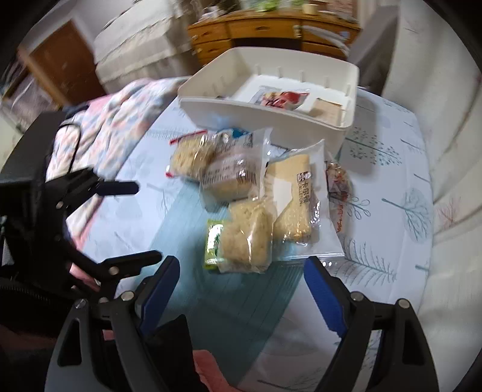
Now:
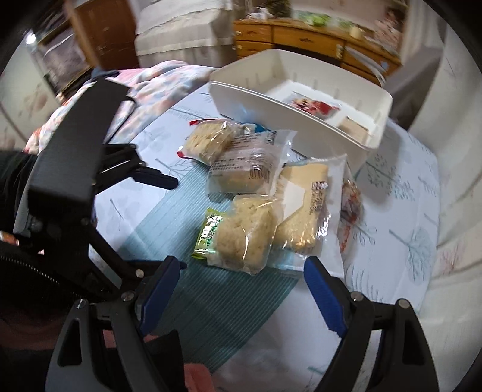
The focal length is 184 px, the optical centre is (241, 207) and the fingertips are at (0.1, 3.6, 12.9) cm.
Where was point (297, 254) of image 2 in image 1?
[298, 243]
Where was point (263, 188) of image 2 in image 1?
[253, 191]
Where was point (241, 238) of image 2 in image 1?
[243, 242]
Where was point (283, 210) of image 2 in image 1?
[276, 207]
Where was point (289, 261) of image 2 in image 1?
[292, 252]
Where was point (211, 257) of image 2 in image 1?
[221, 265]
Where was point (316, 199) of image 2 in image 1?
[303, 190]
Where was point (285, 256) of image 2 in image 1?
[287, 248]
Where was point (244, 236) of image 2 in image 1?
[245, 240]
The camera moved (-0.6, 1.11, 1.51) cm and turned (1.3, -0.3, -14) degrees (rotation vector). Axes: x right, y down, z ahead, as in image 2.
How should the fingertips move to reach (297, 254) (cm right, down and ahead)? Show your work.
Same point in image 1: (298, 243)
Lens distortion: small
With the camera's turn undone = (298, 243) rotated by (-1.3, 0.3, 14) degrees = (288, 260)
Shift in x = 288 - 297 = -9 px, too small to triangulate
Depth ≈ 17.7 cm
Right of the camera ≈ 5.7 cm
Down from the camera ≈ 4.7 cm
From the fingertips = (right, down, depth) - fingertips = (5.7, 4.7, 17.7) - (0.1, 3.6, 12.9) = (5.6, 1.1, 4.8) cm
Between the fingers? no
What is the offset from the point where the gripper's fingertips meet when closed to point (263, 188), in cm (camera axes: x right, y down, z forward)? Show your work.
Same point in image 1: (253, 191)
Lens distortion: small
With the camera's turn undone = (253, 191) rotated by (-1.3, 0.3, 14) degrees = (257, 199)
Shift in y = 199 - 188 = 11 px
Pixels from centre = 199 - 207 = -8 px
Depth = (focal length × move down - pixels from centre × move ahead) / shift = (184 × 1.11 - (-8) × 1.51) / 11 = (204.24 - (-12.08)) / 11 = 216.32 / 11 = 19.7 cm
Right of the camera = (x - centre x) × depth / focal length = (263 - 241) × 19.7 / 184 = 2.4 cm
Down from the camera = (y - centre y) × depth / focal length = (188 - 207) × 19.7 / 184 = -2.0 cm
From the fingertips = (right, down, depth) - fingertips = (2.4, -2.0, 19.7) - (0.1, 3.6, 12.9) = (2.3, -5.6, 6.8) cm
Between the fingers? no
